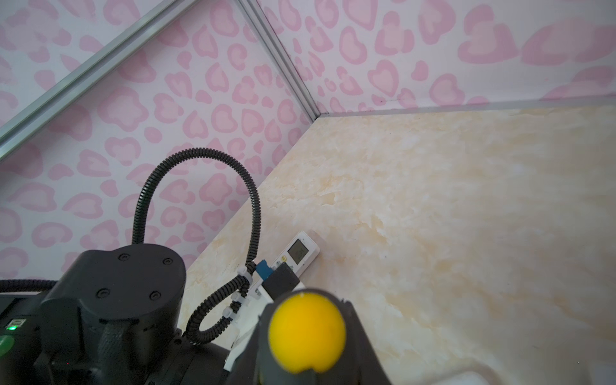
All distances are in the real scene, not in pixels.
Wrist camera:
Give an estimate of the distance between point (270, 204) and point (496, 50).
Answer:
The 3D distance between point (270, 204) and point (496, 50) comes to 18.0 inches.
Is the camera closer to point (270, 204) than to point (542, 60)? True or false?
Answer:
false
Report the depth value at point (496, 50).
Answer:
The depth at point (496, 50) is 11.8 inches.
